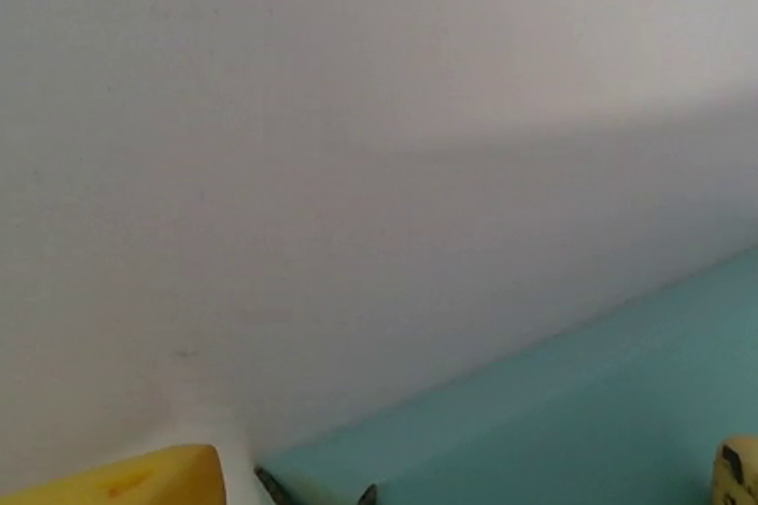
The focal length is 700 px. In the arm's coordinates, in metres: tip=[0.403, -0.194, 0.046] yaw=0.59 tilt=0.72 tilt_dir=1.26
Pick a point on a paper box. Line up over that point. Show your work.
Paper box: pixel (525, 504)
Going straight down, the gripper lands at: (468, 477)
Offset right in the picture ≈ 0.000 m
Offset up in the picture ≈ 0.001 m
Picture right, in the arm's axes = (cos(yaw), sin(yaw)) = (cos(0.59), sin(0.59)) = (0.831, 0.556)
Picture up, in the arm's axes = (-sin(yaw), cos(yaw)) = (-0.556, 0.831)
Move = offset right × picture right + offset up × picture up = 0.000 × (0.831, 0.556) + 0.001 × (-0.556, 0.831) = (-0.001, 0.001) m
Goal = tip + move = (0.403, -0.194) + (-0.001, 0.001) = (0.402, -0.193) m
Distance to move = √((-0.001)² + 0.001²) = 0.001 m
Lined up to begin with (within 0.02 m)? 0.001 < 0.02, so yes
